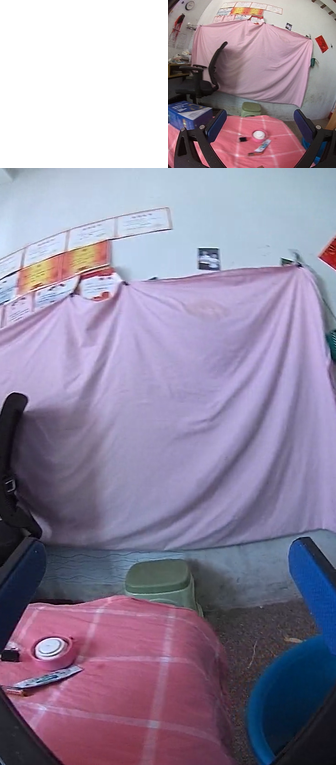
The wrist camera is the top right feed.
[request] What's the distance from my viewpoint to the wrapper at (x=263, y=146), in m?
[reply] 0.198 m
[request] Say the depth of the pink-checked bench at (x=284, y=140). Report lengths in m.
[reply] 0.220 m
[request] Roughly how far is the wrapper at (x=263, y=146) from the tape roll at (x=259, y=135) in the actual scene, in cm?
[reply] 4.2 cm
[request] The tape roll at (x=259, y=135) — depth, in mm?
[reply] 234 mm
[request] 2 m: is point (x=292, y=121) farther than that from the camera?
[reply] No
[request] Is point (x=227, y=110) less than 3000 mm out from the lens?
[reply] Yes
